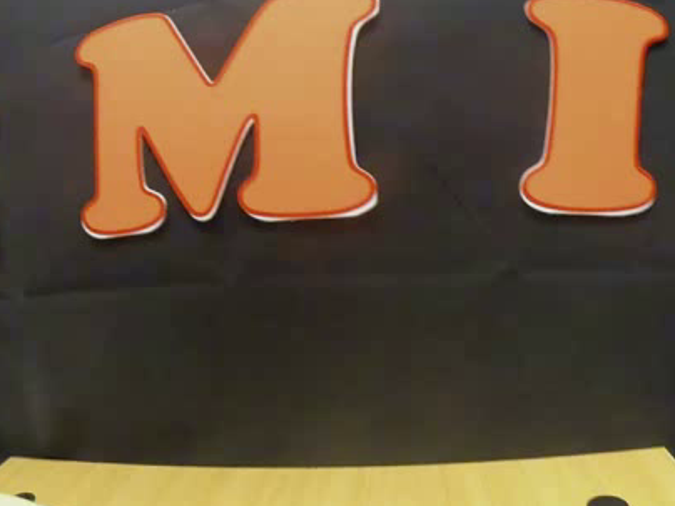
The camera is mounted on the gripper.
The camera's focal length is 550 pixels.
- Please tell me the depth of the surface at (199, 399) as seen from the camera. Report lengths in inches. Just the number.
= 27
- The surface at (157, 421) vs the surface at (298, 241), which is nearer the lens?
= surface at (298, 241)
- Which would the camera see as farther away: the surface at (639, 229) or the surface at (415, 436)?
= surface at (415, 436)
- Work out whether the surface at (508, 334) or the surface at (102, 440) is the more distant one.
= surface at (102, 440)
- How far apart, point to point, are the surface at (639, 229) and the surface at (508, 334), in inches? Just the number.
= 8
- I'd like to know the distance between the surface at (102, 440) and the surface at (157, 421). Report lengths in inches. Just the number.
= 5
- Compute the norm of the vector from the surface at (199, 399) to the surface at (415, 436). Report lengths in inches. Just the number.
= 12
